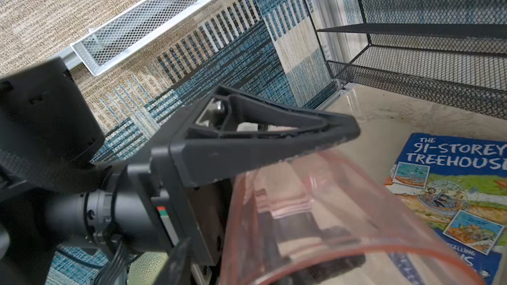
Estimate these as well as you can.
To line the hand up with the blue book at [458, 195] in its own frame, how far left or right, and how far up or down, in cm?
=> Right by 29.1 cm; down by 12.8 cm
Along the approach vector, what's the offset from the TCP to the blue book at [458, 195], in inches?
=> 6.3 in
